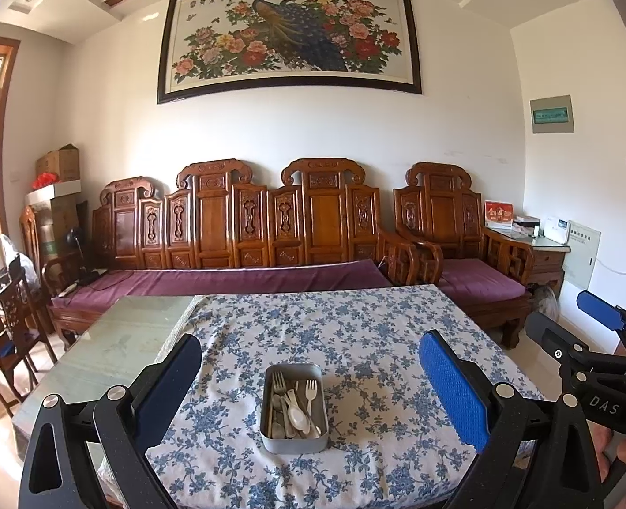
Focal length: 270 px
(1) i need the depth for the armchair near (466, 263)
No need to be exact.
Solution: Approximately 5 feet
(2) In this picture, how far from the camera is the spot at pixel (494, 142)? No need to be exact.
Solution: Approximately 5 feet
(3) Which one is more distant from the lens: the grey metal tray near (274, 443) or the spot at pixel (275, 144)?
Solution: The spot at pixel (275, 144)
(4) Depth of the spot at pixel (213, 299) from the viewer? No need to be exact.
Solution: Approximately 3 feet
(5) Estimate depth: the spot at pixel (466, 72). No need to be exact.
Solution: Approximately 5 feet
(6) Tell me how far into the scene the spot at pixel (444, 134) sits, measured from the camera. No need to be exact.
Solution: Approximately 5 feet
(7) Estimate, in the real 3D scene, the distance from the spot at pixel (275, 144) to the blue floral tablecloth near (356, 338). No need to be exact.
Solution: Approximately 4 feet
